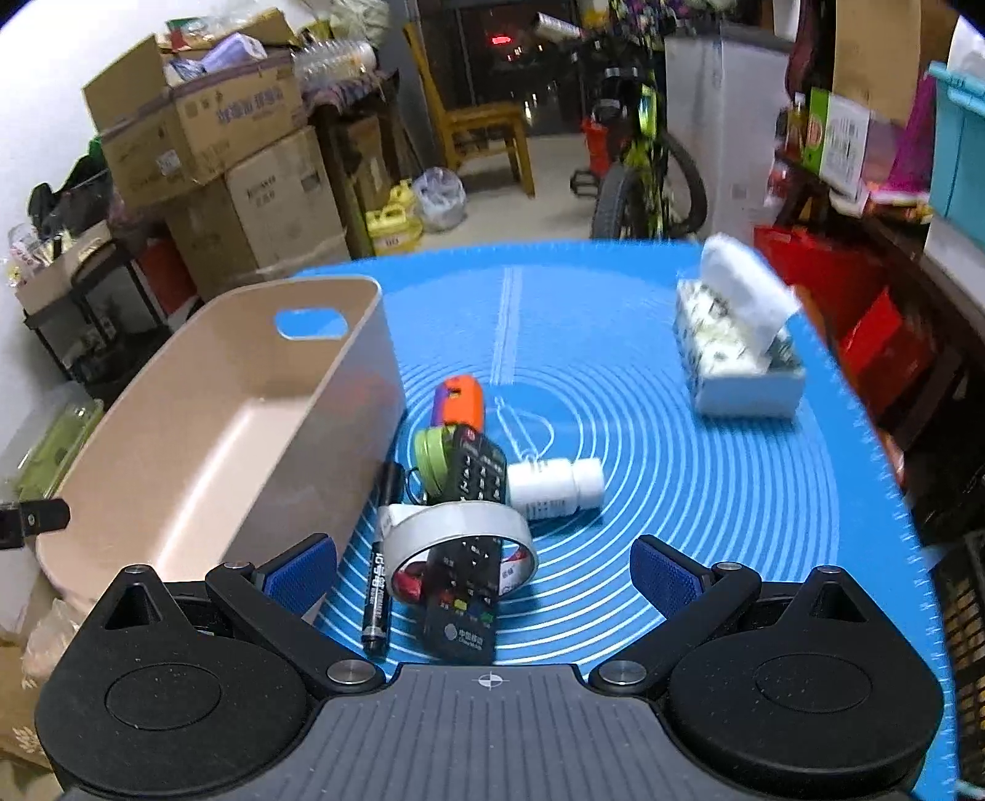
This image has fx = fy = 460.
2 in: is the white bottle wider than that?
No.
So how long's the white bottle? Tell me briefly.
It comes to about 2.4 in.
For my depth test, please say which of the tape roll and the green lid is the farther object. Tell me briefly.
That would be the green lid.
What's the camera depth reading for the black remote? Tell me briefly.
About 9.1 in from the camera.
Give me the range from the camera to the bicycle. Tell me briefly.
33.4 in, roughly.
